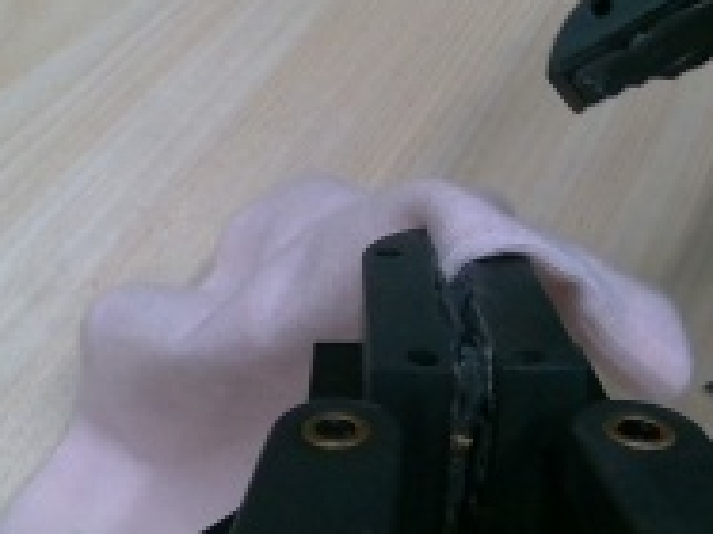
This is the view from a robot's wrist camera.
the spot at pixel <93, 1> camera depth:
0.217 m
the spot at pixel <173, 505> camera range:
0.150 m
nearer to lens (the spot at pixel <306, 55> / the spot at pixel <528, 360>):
the spot at pixel <528, 360>
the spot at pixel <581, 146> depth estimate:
0.210 m
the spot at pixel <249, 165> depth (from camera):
0.196 m
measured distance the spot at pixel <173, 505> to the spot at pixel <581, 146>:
0.131 m
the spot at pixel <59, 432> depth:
0.160 m
